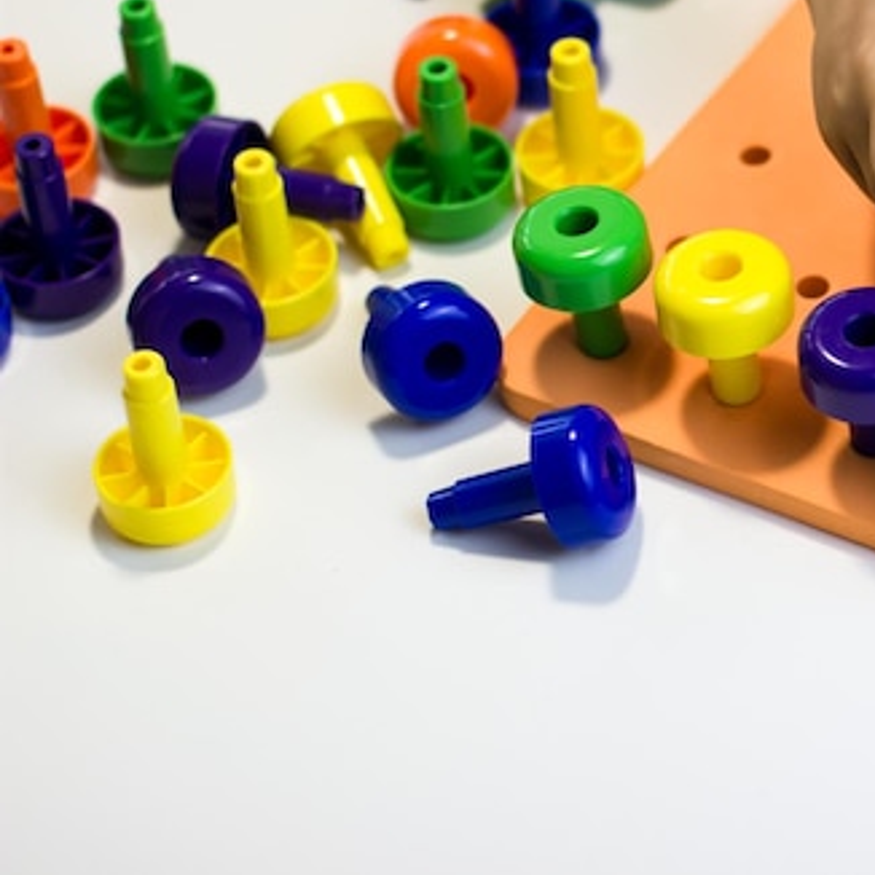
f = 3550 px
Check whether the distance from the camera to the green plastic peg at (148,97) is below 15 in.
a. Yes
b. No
b
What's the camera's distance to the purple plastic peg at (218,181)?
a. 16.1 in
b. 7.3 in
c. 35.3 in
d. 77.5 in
c
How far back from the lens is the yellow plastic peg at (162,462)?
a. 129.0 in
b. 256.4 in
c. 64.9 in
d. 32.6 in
d
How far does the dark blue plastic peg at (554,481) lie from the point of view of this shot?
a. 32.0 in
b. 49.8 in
a
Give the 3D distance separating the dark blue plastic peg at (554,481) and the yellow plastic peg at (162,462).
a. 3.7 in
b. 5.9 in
a
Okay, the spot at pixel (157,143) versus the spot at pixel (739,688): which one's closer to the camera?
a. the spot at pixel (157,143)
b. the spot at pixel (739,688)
b
